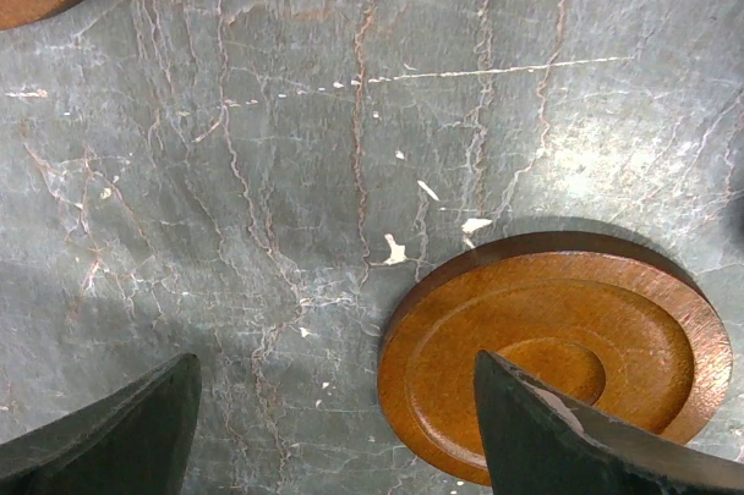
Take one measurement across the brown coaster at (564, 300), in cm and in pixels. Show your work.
Physical span ≈ 10.2 cm
Opposite edges: (378, 385), (716, 315)
Span in the image = √((716 - 378)² + (385 - 315)²) = 345 px
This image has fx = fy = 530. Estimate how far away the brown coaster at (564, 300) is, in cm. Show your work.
Depth = focal length · physical span / span in the image = 530 · 10.2 / 345 = 15.7 cm
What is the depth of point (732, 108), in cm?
12.6
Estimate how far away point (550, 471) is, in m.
0.093
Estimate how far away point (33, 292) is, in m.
0.194
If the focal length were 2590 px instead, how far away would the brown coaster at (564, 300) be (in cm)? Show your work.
Depth = focal length · physical span / span in the image = 2590 · 10.2 / 345 = 76.6 cm
